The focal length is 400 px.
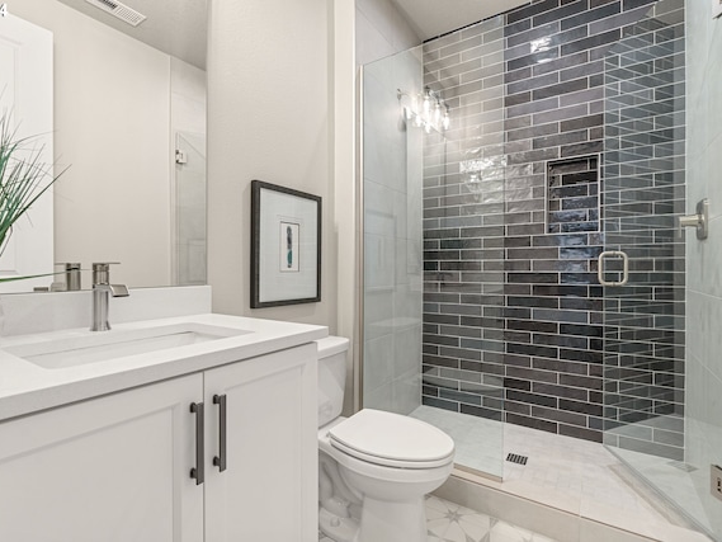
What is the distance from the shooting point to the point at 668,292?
5.91 ft

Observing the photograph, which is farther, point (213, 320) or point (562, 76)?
point (562, 76)

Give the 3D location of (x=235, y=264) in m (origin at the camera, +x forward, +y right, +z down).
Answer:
(1.58, -0.50, -0.02)

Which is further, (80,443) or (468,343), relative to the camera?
(468,343)

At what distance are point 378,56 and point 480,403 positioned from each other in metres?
2.07

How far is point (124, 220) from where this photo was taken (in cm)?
120

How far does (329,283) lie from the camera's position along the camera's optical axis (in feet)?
6.98

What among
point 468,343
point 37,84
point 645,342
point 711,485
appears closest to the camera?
point 37,84

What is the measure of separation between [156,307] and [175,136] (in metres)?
0.57

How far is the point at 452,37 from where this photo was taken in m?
2.17

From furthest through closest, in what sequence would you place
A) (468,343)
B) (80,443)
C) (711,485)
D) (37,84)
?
(468,343)
(711,485)
(37,84)
(80,443)

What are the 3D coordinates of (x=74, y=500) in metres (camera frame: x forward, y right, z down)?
(0.60, -0.43, 0.35)

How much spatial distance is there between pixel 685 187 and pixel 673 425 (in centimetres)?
104

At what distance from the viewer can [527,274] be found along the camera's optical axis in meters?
2.57

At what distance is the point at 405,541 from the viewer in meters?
1.36

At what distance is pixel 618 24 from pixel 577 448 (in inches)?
96.0

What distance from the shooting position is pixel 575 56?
2.43 meters

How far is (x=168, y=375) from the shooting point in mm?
709

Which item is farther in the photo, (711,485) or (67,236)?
(711,485)

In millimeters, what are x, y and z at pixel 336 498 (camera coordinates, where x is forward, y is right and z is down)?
(1646, -100, 938)

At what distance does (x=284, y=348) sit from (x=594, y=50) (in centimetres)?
259

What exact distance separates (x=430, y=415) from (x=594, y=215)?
5.03 feet

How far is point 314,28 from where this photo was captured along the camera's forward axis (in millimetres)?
1995
